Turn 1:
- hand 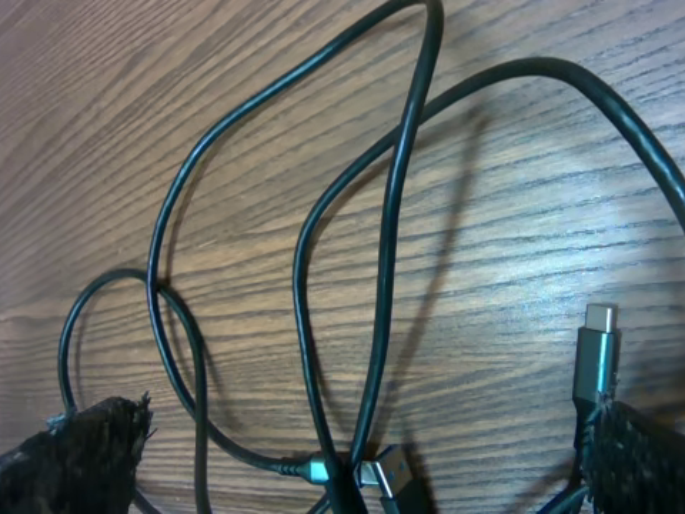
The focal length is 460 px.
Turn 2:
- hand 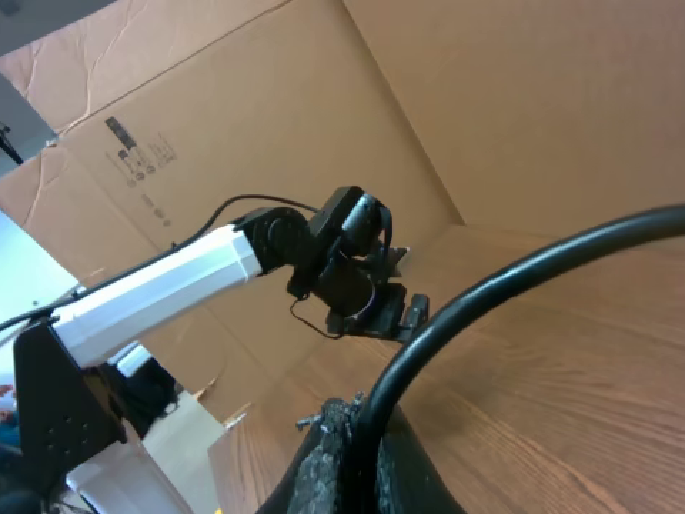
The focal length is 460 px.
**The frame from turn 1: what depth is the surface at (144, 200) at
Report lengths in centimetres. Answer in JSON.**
{"estimate_cm": 25.6}

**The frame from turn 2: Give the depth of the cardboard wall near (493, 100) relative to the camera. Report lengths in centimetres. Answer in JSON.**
{"estimate_cm": 79.6}

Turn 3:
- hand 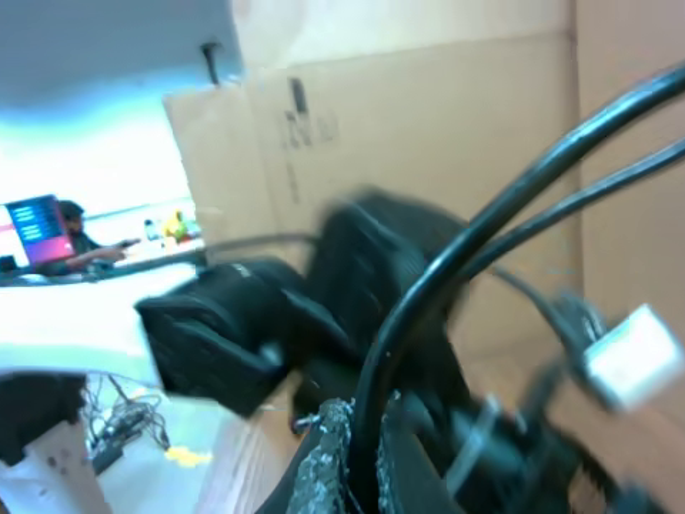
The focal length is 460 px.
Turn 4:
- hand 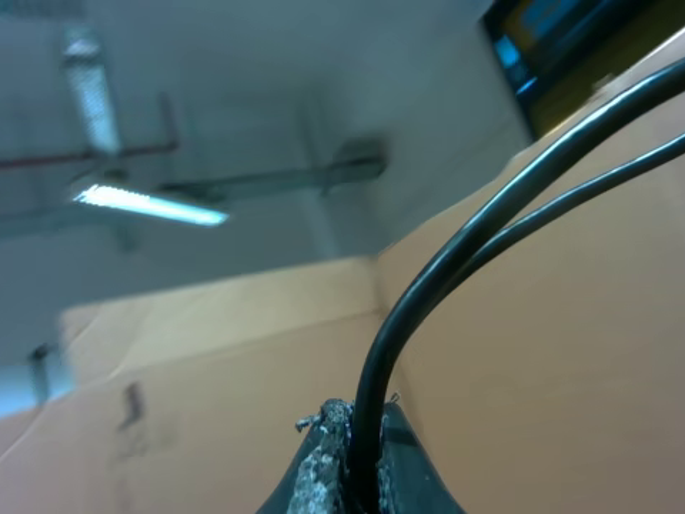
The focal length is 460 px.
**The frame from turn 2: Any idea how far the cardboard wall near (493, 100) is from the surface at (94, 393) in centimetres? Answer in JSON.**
{"estimate_cm": 72.8}

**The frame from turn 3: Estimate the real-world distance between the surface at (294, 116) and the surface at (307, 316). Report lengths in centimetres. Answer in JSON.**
{"estimate_cm": 74.8}

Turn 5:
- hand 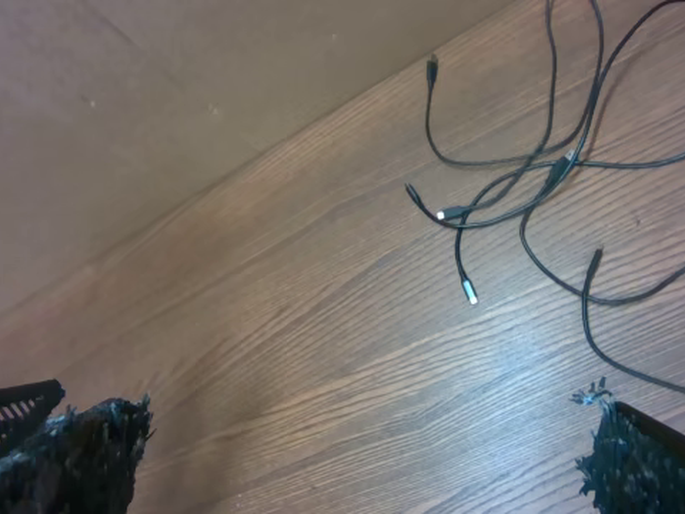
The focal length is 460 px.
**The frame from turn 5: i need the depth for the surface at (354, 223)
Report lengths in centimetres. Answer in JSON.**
{"estimate_cm": 63.5}

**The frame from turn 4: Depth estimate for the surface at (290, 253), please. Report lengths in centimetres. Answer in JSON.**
{"estimate_cm": 441.3}

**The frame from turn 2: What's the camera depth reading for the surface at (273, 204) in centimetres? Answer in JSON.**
{"estimate_cm": 105.3}

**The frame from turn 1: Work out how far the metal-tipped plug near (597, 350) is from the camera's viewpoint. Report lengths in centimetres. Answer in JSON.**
{"estimate_cm": 13.0}

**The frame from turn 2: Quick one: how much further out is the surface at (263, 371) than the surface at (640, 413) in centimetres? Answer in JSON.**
{"estimate_cm": 56.7}

